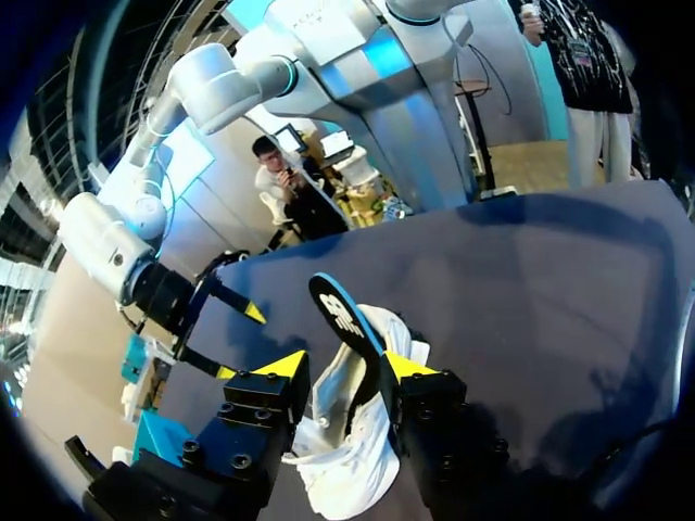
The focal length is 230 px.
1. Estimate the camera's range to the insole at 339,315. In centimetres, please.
22.2 centimetres
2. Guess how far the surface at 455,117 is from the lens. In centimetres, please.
54.5 centimetres
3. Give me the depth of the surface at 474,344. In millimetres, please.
256 millimetres
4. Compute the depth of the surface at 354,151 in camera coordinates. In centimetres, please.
190.9 centimetres
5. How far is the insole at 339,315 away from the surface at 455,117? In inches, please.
27.3 inches
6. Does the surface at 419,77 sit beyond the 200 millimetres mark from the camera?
Yes
